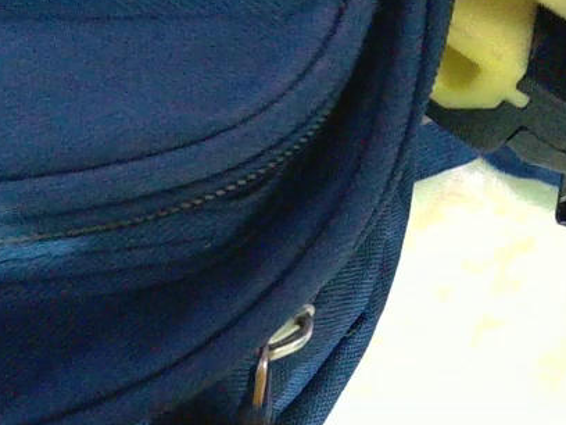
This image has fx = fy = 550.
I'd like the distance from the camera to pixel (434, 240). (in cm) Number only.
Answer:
26.2
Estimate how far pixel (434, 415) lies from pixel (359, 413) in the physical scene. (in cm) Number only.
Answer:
3.8
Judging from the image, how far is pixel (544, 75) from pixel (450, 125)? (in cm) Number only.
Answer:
2.4
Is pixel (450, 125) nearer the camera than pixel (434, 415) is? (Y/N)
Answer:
Y
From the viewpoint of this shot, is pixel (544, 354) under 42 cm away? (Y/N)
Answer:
Y
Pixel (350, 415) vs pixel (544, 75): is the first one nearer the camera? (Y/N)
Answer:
N
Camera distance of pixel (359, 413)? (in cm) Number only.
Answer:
21.9
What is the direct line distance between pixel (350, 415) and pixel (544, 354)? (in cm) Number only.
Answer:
11.7
